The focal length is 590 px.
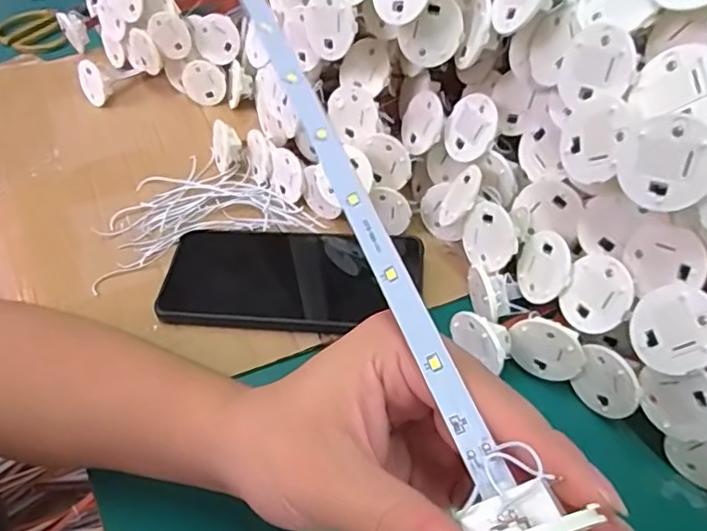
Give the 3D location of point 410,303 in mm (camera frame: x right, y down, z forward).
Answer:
(17, 12, 186)

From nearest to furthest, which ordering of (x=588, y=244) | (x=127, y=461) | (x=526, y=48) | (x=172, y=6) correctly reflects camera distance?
(x=127, y=461) → (x=588, y=244) → (x=526, y=48) → (x=172, y=6)

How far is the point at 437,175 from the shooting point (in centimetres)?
40.7

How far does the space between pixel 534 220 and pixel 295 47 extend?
0.645 ft

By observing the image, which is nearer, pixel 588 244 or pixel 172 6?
pixel 588 244

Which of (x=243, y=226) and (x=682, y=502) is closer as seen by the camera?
(x=682, y=502)

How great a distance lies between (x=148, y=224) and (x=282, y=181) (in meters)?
0.10

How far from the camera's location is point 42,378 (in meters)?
0.27

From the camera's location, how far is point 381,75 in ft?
1.31

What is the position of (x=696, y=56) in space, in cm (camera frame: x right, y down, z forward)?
(14.0, -8.5, 27.0)

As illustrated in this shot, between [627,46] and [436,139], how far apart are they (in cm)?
12.6

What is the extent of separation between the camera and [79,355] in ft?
0.89

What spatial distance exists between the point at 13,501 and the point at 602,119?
1.08m

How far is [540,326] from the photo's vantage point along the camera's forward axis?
12.32 inches

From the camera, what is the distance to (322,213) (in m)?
0.43

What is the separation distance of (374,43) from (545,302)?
19.9 cm

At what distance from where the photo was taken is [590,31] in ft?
0.98

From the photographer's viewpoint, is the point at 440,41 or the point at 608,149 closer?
the point at 608,149

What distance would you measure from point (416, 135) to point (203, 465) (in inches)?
10.13

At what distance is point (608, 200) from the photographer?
30.8 cm

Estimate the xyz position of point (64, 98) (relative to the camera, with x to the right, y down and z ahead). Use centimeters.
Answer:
(-27.0, -15.5, 54.0)

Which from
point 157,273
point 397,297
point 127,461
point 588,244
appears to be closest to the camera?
point 397,297

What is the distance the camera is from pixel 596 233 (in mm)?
314
